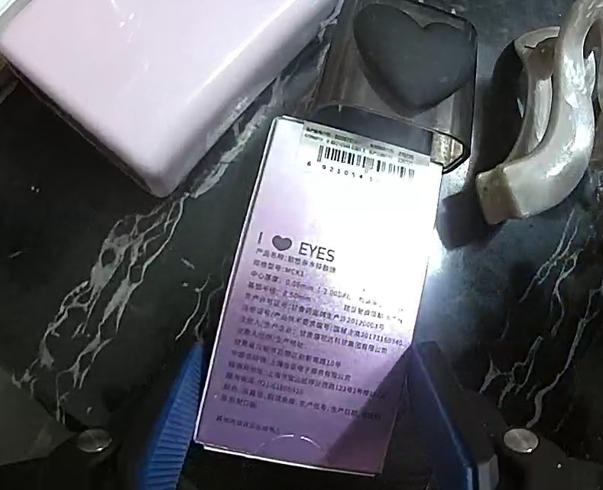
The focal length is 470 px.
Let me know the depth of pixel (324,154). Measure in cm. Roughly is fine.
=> 12 centimeters.
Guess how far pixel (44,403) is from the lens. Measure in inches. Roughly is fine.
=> 5 inches.
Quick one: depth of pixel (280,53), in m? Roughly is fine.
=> 0.13 meters.
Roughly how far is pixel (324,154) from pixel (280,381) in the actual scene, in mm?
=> 58 millimeters.
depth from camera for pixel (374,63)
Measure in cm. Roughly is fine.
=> 12 centimeters.
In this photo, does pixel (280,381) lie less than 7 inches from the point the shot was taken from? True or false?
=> True.
